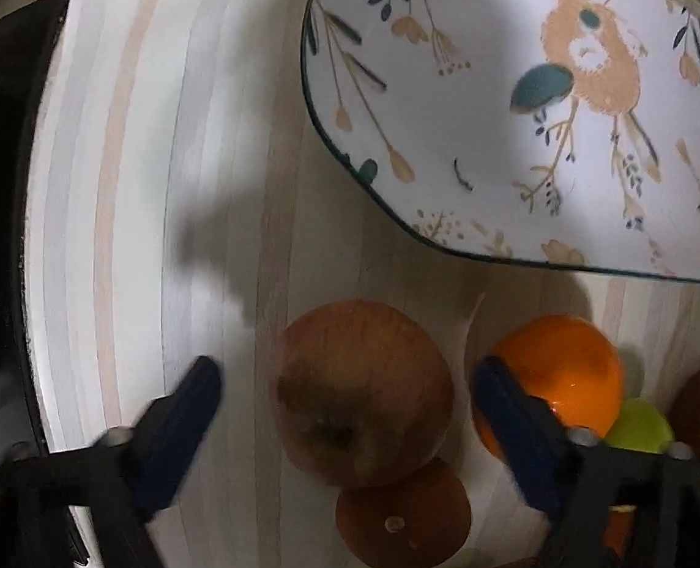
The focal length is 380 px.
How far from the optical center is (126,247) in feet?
0.482

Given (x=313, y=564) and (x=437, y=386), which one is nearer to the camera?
(x=437, y=386)

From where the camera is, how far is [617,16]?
0.120 meters

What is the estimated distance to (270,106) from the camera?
13.9cm

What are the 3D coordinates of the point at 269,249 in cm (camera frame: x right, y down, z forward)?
(-3.2, -1.3, 14.7)

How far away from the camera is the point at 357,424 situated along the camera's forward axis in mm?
100

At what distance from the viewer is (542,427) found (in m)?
0.076

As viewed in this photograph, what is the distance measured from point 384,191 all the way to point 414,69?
0.058m

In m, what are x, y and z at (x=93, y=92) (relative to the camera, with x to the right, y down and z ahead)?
(-0.128, -0.092, 0.136)

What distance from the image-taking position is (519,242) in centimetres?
12.4

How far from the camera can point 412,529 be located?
0.359ft

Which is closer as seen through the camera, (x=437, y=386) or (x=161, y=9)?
(x=437, y=386)

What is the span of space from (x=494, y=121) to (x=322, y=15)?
79 mm

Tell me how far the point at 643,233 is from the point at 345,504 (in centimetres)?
17.2

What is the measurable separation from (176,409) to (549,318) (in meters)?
0.128

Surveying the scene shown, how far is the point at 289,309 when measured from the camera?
0.493 feet

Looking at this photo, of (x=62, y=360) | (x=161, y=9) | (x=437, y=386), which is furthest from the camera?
(x=62, y=360)
